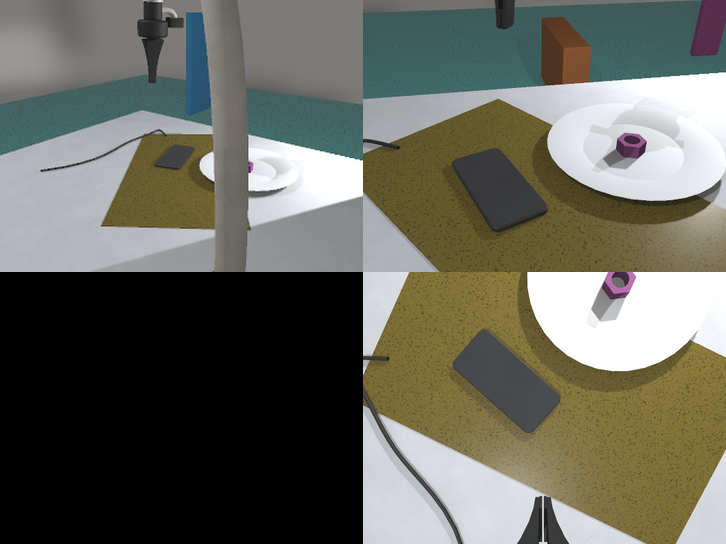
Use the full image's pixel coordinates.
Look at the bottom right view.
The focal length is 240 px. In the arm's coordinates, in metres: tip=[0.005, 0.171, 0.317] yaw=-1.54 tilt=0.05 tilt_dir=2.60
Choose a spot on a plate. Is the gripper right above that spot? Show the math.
Plate: at (620, 322)
Going straight down, the gripper lands at: (547, 437)
Gap right in the picture ~ 0.108 m
Gap up in the picture ~ 0.174 m
Picture right, in the arm's axes = (cos(yaw), sin(yaw)) = (cos(-1.54), sin(-1.54)) = (0.031, -1.000)
Picture up, in the arm's axes = (-sin(yaw), cos(yaw)) = (1.000, 0.031)
Move = gap right * picture right + gap up * picture up = 0.108 * (0.031, -1.000) + 0.174 * (1.000, 0.031) = (0.177, -0.103) m
Target = tip + move = (0.005, 0.171) + (0.177, -0.103) = (0.182, 0.068) m
Distance to move = sqrt(0.177**2 + (-0.103)**2) = 0.205 m
Lined up (within 0.02 m)? 0.205 >= 0.02, so no
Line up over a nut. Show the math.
Nut: at (616, 291)
Going straight down, the gripper lands at: (547, 437)
Gap right in the picture ~ 0.097 m
Gap up in the picture ~ 0.210 m
Picture right, in the arm's axes = (cos(yaw), sin(yaw)) = (cos(-1.54), sin(-1.54)) = (0.031, -1.000)
Picture up, in the arm's axes = (-sin(yaw), cos(yaw)) = (1.000, 0.031)
Move = gap right * picture right + gap up * picture up = 0.097 * (0.031, -1.000) + 0.210 * (1.000, 0.031) = (0.213, -0.090) m
Target = tip + move = (0.005, 0.171) + (0.213, -0.090) = (0.218, 0.081) m
Distance to move = sqrt(0.213**2 + (-0.090)**2) = 0.231 m
Lined up to begin with (within 0.02 m)? 0.231 >= 0.02, so no
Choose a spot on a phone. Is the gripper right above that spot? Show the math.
Phone: at (507, 381)
Going straight down, the gripper lands at: (547, 437)
Gap right in the picture ~ -0.060 m
Gap up in the picture ~ 0.085 m
Picture right, in the arm's axes = (cos(yaw), sin(yaw)) = (cos(-1.54), sin(-1.54)) = (0.031, -1.000)
Picture up, in the arm's axes = (-sin(yaw), cos(yaw)) = (1.000, 0.031)
Move = gap right * picture right + gap up * picture up = -0.060 * (0.031, -1.000) + 0.085 * (1.000, 0.031) = (0.083, 0.063) m
Target = tip + move = (0.005, 0.171) + (0.083, 0.063) = (0.088, 0.234) m
Distance to move = sqrt(0.083**2 + 0.063**2) = 0.104 m
Lined up (within 0.02 m)? 0.104 >= 0.02, so no
